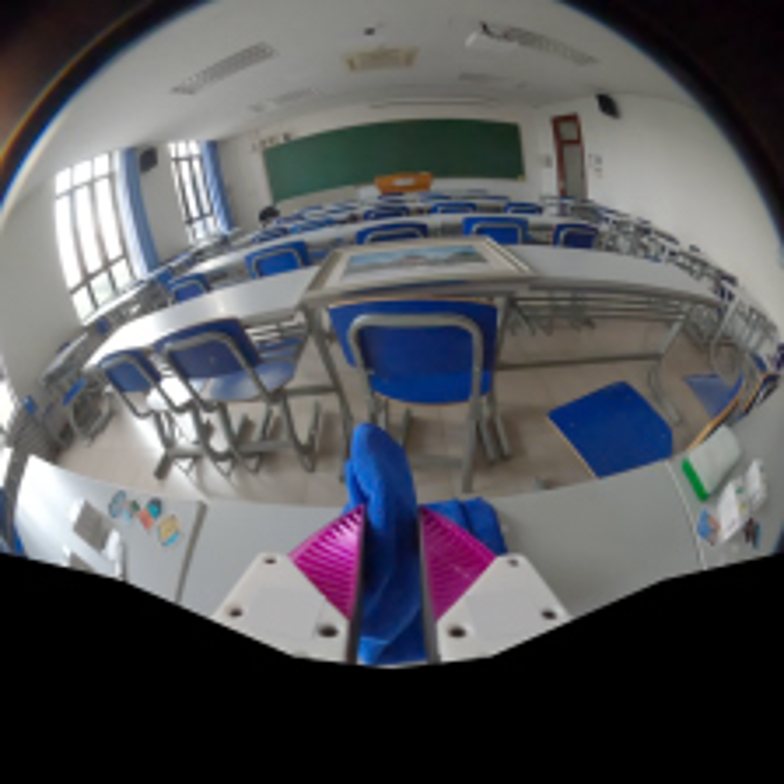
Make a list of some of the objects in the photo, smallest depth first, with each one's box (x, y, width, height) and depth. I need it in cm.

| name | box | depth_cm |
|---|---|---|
| colorful sticker | [158, 514, 24, 32] | 29.0 |
| blue chair | [329, 301, 179, 193] | 72.1 |
| blue chair | [550, 382, 122, 98] | 72.3 |
| blue chair | [154, 318, 168, 154] | 84.2 |
| framed picture | [304, 234, 228, 67] | 89.9 |
| blue chair | [553, 224, 45, 24] | 142.6 |
| blue chair | [357, 220, 73, 25] | 143.3 |
| blue chair | [462, 217, 74, 28] | 145.8 |
| blue chair | [168, 273, 42, 31] | 149.2 |
| blue curtain | [200, 140, 34, 91] | 417.9 |
| green chalkboard | [266, 119, 259, 84] | 477.8 |

